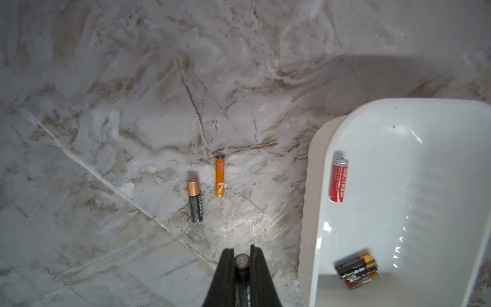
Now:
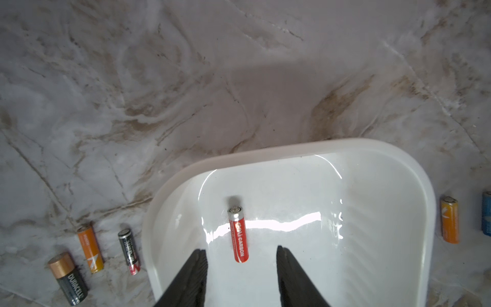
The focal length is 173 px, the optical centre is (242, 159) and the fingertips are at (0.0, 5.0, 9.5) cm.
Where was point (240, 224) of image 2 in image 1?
[345, 170]
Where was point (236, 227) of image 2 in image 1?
[343, 172]
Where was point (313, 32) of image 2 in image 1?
[419, 39]
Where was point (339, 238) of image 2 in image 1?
[407, 197]
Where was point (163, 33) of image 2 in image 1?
[319, 21]
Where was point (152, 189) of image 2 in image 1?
[278, 135]
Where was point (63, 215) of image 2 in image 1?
[203, 146]
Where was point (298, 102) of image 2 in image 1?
[398, 87]
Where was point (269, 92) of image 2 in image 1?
[381, 76]
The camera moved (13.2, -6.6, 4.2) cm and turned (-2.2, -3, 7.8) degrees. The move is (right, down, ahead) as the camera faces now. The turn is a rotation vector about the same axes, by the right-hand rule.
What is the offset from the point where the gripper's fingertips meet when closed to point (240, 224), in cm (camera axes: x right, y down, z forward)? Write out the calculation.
Match in image 1: (345, 170)
Lens distortion: small
With the camera's turn undone = (345, 170) rotated by (2.2, 3, -7.8) degrees = (358, 148)
Disparity in x = 358 − 240 = 118 px
Pixels from centre = 358 − 242 = 116 px
Depth = (focal length × move right − pixels from centre × move ahead) / disparity = (173 × 13.2 − 116 × 4.2) / 118 = (2283.6 − 487.2) / 118 = 1796.4 / 118 = 15.2 cm
Right of the camera ≈ -0.2 cm
Down from the camera ≈ 5.3 cm
From the fingertips = (right, down, depth) − fingertips = (-0.2, 5.3, 15.2) − (0.0, 5.0, 9.5) = (-0.2, 0.3, 5.7) cm
Between the fingers? no
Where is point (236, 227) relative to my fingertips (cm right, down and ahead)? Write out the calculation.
Match in image 1: (343, 172)
Lens distortion: small
With the camera's turn undone = (343, 172) rotated by (2.2, 3, -7.8) degrees = (356, 151)
Disparity in x = 356 − 236 = 120 px
Pixels from centre = 356 − 242 = 114 px
Depth = (focal length × move right − pixels from centre × move ahead) / disparity = (173 × 13.2 − 114 × 4.2) / 120 = (2283.6 − 478.8) / 120 = 1804.8 / 120 = 15.0 cm
Right of the camera ≈ -0.5 cm
Down from the camera ≈ 5.5 cm
From the fingertips = (right, down, depth) − fingertips = (-0.5, 5.5, 15.0) − (0.0, 5.0, 9.5) = (-0.5, 0.5, 5.5) cm
Between the fingers? no
